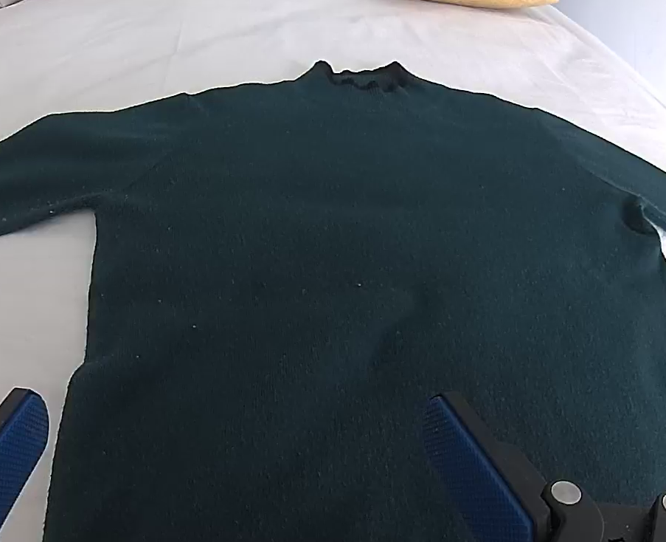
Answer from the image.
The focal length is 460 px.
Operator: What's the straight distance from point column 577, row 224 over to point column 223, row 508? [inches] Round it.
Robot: 16
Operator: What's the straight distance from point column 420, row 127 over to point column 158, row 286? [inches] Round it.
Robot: 13
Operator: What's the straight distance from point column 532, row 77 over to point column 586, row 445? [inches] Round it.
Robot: 25
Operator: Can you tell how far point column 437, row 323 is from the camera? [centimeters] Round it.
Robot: 32
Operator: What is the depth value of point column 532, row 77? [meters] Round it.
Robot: 0.70
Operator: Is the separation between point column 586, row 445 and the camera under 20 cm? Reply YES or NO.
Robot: NO
